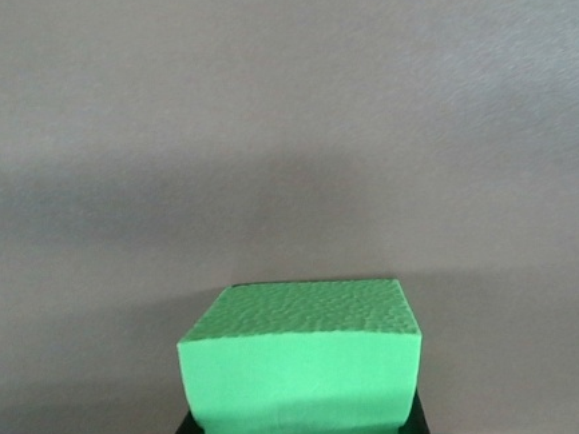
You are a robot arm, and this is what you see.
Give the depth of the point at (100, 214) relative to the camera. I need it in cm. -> 19
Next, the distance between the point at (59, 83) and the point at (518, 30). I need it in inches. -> 6
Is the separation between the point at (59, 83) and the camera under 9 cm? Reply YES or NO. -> NO
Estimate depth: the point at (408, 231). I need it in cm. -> 18
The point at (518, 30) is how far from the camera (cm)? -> 16
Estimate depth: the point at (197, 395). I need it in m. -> 0.13
